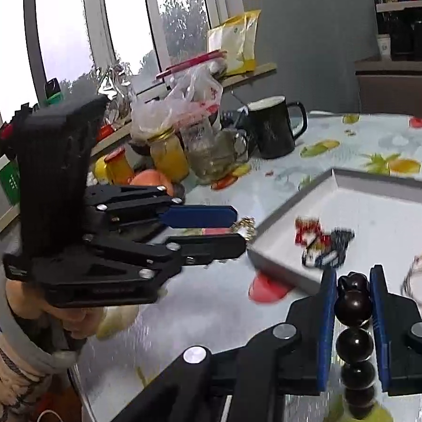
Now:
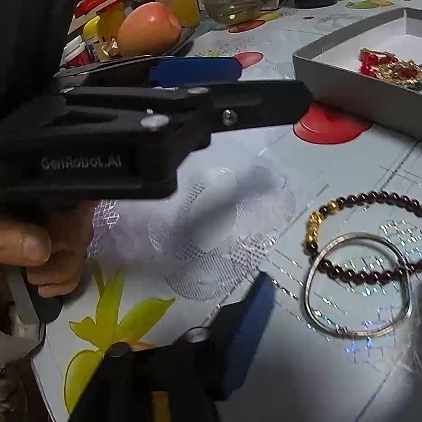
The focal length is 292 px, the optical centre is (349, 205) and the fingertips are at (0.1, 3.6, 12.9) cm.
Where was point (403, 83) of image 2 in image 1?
[318, 252]
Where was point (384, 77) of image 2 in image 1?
[306, 247]
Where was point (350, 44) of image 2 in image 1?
[288, 216]
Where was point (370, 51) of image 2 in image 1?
[302, 220]
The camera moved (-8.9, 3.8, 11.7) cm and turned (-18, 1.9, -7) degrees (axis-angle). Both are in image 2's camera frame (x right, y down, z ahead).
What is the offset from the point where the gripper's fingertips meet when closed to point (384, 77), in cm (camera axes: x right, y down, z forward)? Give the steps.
In image 1: (306, 247)
Lens distortion: noticeable, but triangulation still works here
Corrected for the turn = (306, 247) rotated by (18, -1.9, 7) degrees = (296, 148)
Shift in x = 296 - 384 = -88 px
Pixels from centre = 296 - 349 = -53 px
Depth = (focal length * move right - pixels from centre * move ahead) / shift = (292 * (-8.9) - (-53) * 11.7) / (-88) = (-2598.8 - (-620.1)) / (-88) = -1978.7 / (-88) = 22.5 cm
Right of the camera: about 2.9 cm
Down from the camera: about -10.6 cm
From the fingertips = (right, down, depth) - fingertips = (2.9, -10.6, 22.5) - (0.1, 3.6, 12.9) = (2.8, -14.2, 9.6) cm
Would the fingertips close on that exact spot? no
